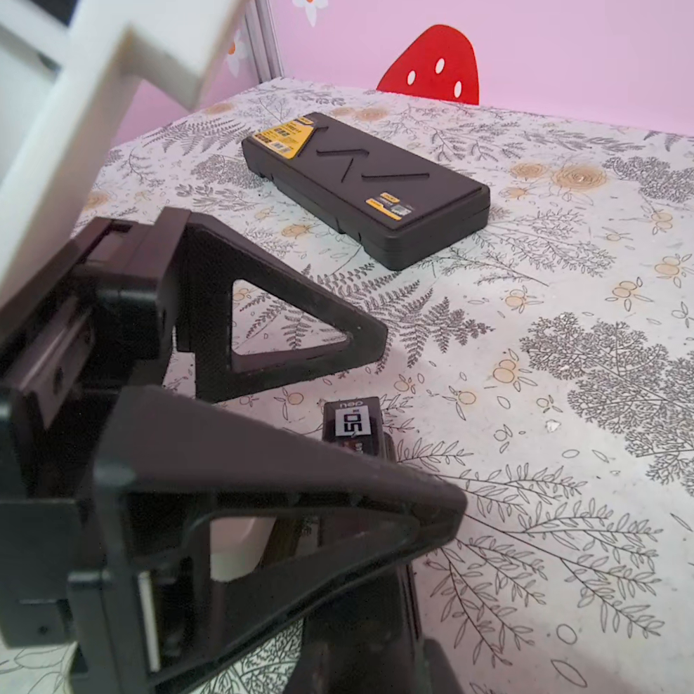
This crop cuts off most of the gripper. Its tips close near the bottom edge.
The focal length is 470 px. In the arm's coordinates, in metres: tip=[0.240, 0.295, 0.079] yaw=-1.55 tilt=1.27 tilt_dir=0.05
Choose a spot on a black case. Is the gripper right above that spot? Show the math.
Black case: at (349, 171)
Spot straight below the gripper: (366, 670)
Gap right in the image ~ -0.017 m
Gap up in the image ~ 0.349 m
Image right, in the arm's axes = (cos(yaw), sin(yaw)) = (cos(-1.55), sin(-1.55)) = (0.021, -1.000)
Image up, in the arm's axes = (-sin(yaw), cos(yaw)) = (1.000, 0.021)
Move = gap right * image right + gap up * image up = -0.017 * (0.021, -1.000) + 0.349 * (1.000, 0.021) = (0.349, 0.024) m
New position = tip + move = (0.240, 0.295) + (0.349, 0.024) = (0.589, 0.319) m
Length of the move = sqrt(0.349**2 + 0.024**2) = 0.350 m
Lined up (within 0.02 m)? 0.350 >= 0.02, so no
